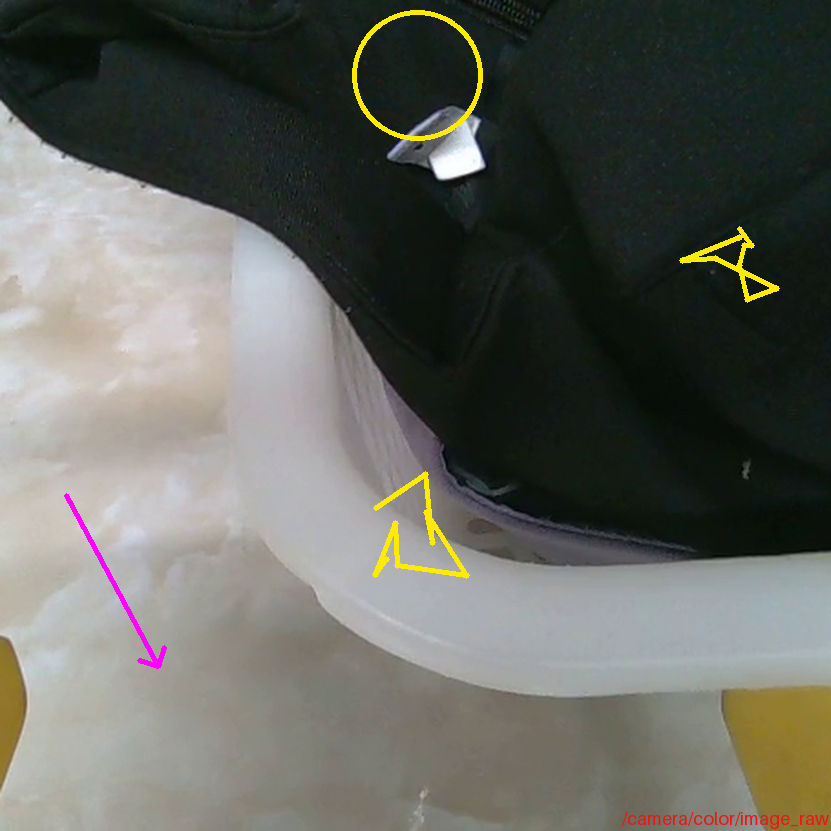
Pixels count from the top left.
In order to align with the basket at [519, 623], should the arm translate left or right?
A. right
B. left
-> A. right
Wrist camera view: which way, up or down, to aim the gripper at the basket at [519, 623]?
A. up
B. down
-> A. up
